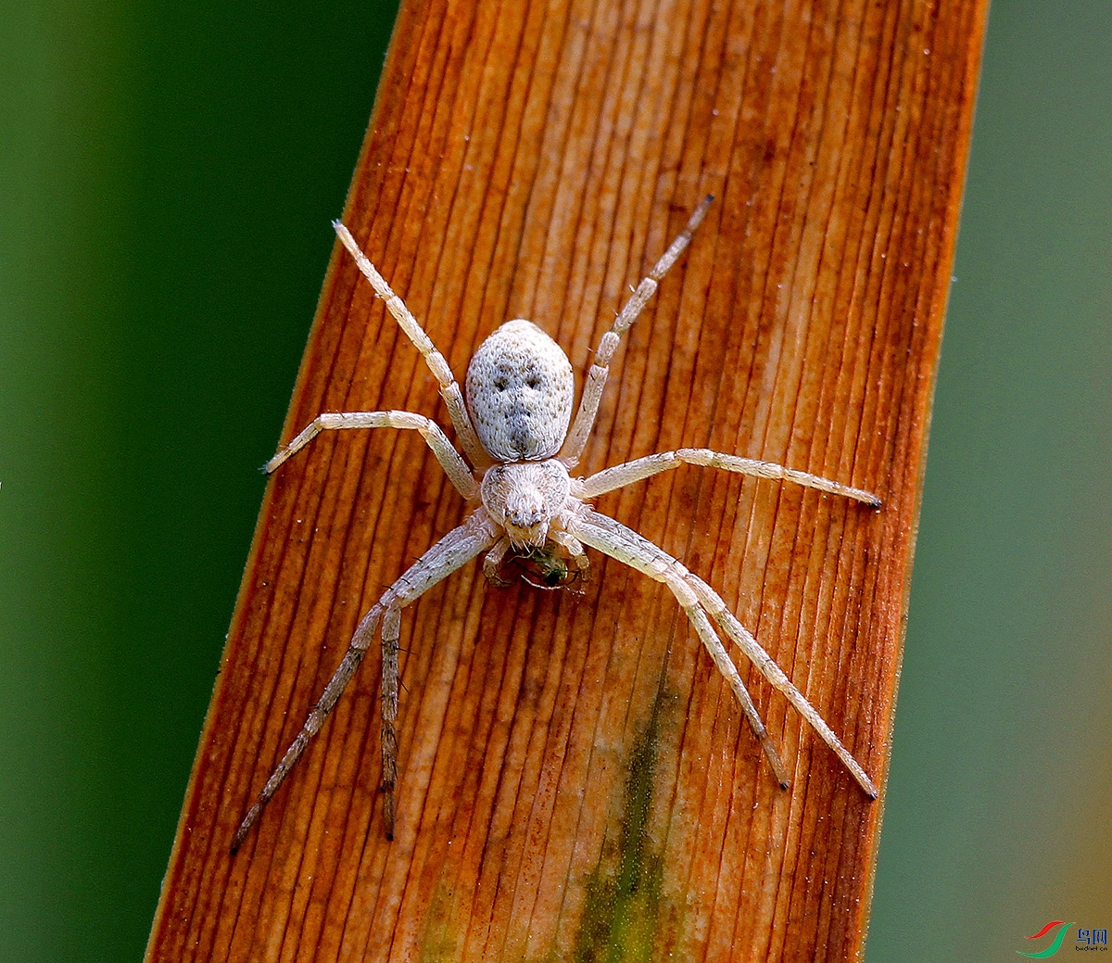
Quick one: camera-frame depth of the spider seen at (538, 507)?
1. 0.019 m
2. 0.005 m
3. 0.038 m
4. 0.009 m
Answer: 3
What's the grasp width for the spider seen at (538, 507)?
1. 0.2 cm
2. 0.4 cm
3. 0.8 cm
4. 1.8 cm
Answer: 4
